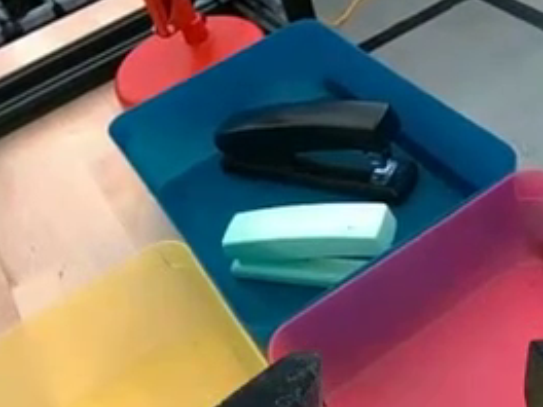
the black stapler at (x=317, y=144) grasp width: 0.065 m.
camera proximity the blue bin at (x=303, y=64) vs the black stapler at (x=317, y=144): The black stapler.
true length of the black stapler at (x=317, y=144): 0.127 m.
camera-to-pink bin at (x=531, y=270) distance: 0.406 m.
